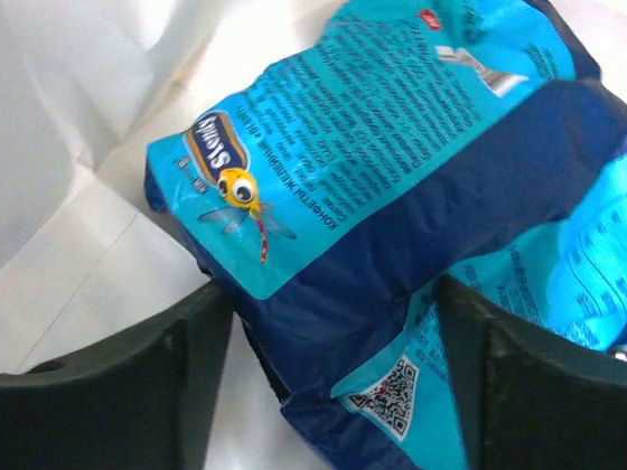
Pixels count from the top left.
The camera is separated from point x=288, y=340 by 12.6 centimeters.
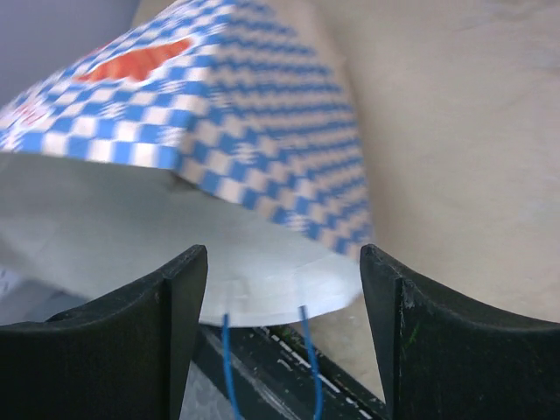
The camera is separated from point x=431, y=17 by 35.1 centimeters.
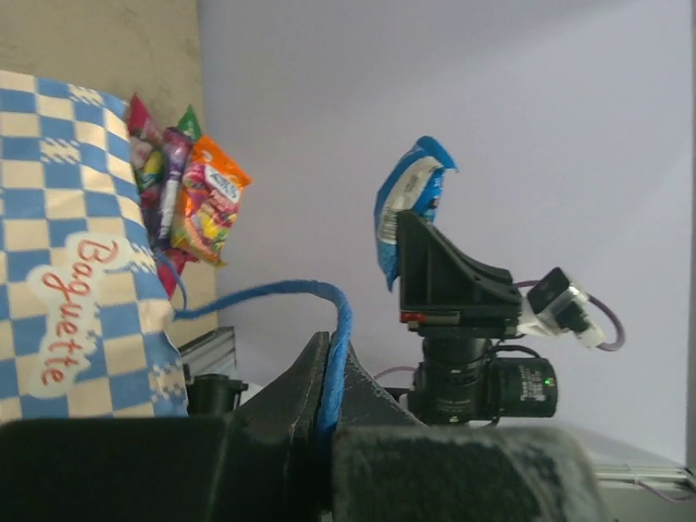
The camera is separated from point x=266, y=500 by 4.9 centimeters.
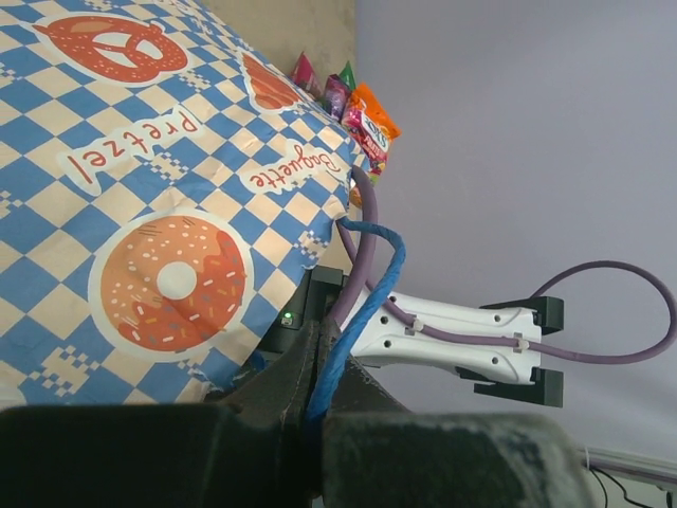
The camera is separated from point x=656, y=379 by 69.9 centimeters.
